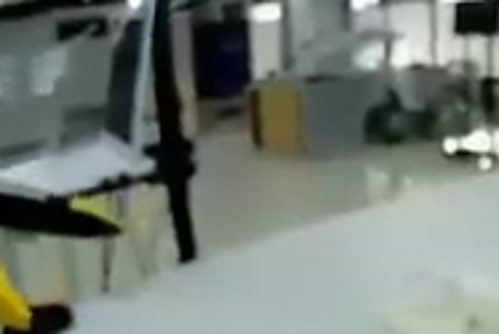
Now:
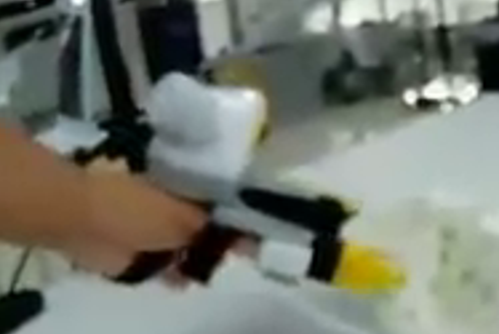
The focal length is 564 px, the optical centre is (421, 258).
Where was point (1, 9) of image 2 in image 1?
[57, 0]
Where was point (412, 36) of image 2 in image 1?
[459, 84]
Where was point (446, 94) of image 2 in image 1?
[486, 148]
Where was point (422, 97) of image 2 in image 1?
[462, 148]
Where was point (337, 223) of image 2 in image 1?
moved
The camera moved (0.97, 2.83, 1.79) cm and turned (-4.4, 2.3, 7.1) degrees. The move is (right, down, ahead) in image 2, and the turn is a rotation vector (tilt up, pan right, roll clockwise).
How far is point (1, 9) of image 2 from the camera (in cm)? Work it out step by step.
In image 1: (57, 0)
Lens distortion: too large to triangulate
Depth ≈ 450.8 cm
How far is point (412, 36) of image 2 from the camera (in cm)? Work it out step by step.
In image 1: (459, 84)
Lens distortion: too large to triangulate
Depth ≈ 565.3 cm
